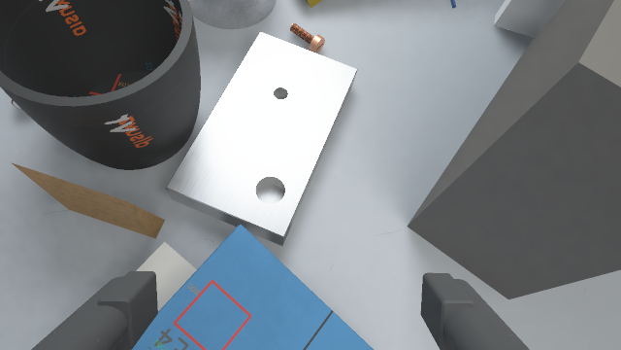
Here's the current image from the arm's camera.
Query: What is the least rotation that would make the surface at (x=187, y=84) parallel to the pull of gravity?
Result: Around 2 degrees.
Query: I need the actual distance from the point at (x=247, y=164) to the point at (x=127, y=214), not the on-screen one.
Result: Around 0.07 meters.
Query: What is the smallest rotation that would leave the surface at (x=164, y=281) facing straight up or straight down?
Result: Around 0 degrees.
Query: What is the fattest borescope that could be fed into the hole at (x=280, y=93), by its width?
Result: Around 0.01 meters.
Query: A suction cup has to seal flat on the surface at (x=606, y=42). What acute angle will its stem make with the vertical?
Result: Around 0 degrees.
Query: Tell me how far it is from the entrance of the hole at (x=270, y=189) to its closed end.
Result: Around 0.01 meters.
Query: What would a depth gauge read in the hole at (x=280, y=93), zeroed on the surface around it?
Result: Around 0.01 meters.
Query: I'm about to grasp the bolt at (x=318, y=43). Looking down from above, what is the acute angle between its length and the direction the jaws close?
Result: Around 38 degrees.
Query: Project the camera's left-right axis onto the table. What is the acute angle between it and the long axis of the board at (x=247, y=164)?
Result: Around 68 degrees.
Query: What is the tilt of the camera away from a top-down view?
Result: Around 25 degrees.
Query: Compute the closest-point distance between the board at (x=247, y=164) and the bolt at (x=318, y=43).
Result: Around 0.01 meters.
